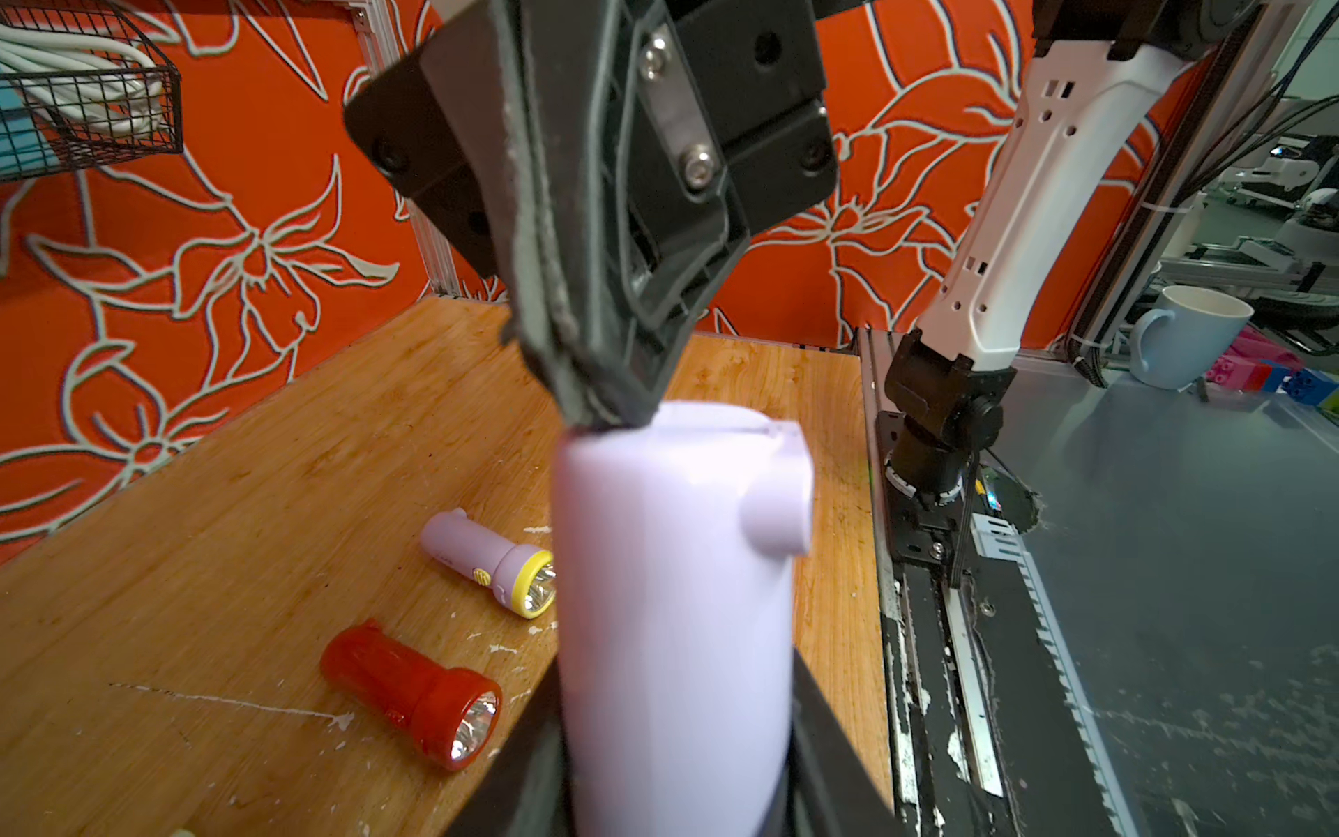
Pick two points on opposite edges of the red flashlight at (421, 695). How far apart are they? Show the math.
Real span ≈ 12.5 cm
Endpoints: (332, 640), (489, 737)
Span in the image = √((489 - 332)² + (737 - 640)²) = 185 px
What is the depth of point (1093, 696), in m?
0.318
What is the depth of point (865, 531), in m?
0.425
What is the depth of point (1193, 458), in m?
0.500
